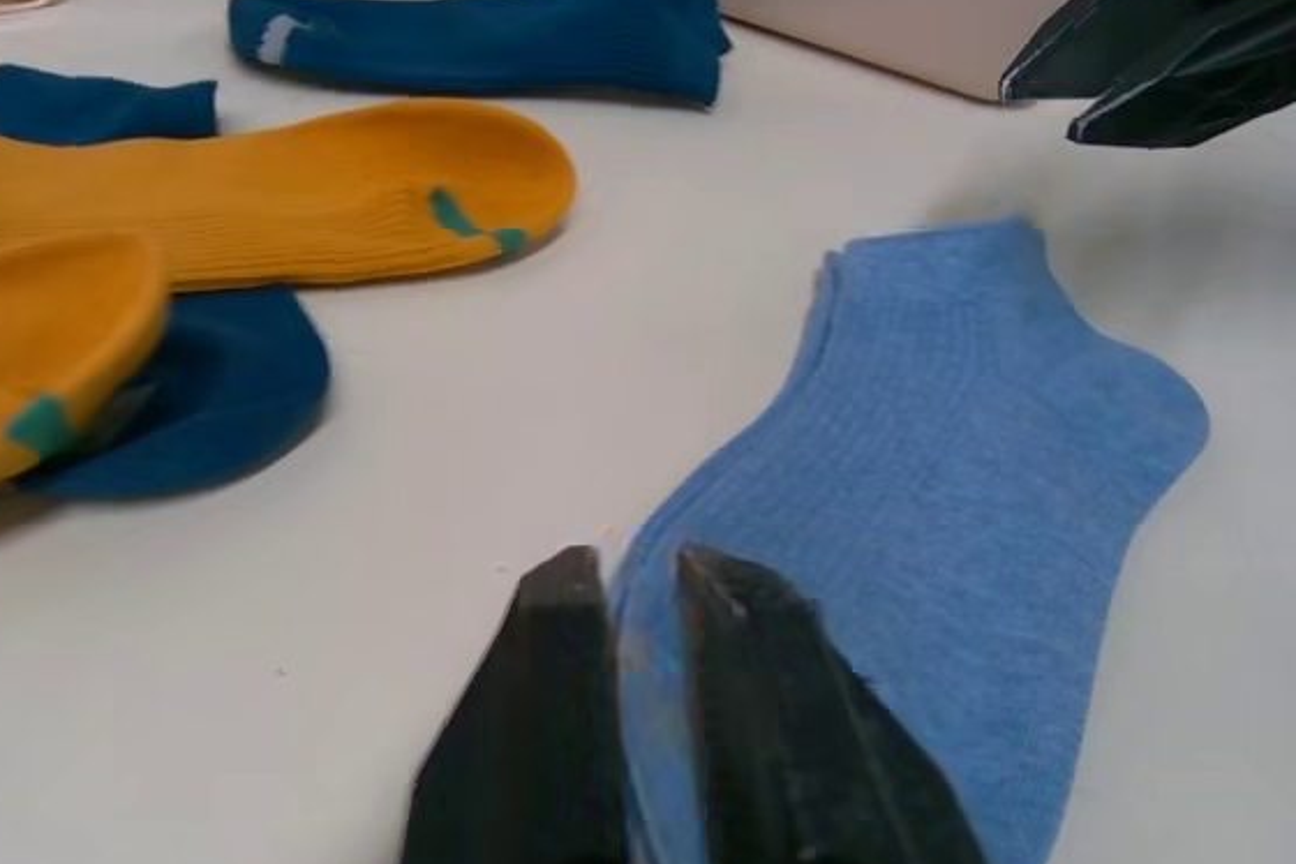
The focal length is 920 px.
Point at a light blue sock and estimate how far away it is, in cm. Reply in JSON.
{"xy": [959, 458], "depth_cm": 21.1}
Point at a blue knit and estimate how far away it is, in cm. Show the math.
Pixel: (627, 19)
Opposite edges: (229, 18), (717, 18)
Size in the image = 717 − 229 = 488 px
Actual size ≈ 19.3 cm
Depth = focal length × actual size / size in the image = 920 × 19.3 / 488 = 36.4 cm
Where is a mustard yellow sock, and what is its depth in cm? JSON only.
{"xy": [400, 188], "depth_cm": 27.6}
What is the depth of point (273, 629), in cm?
17.7
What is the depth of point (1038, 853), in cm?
15.1
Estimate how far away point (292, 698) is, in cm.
16.6
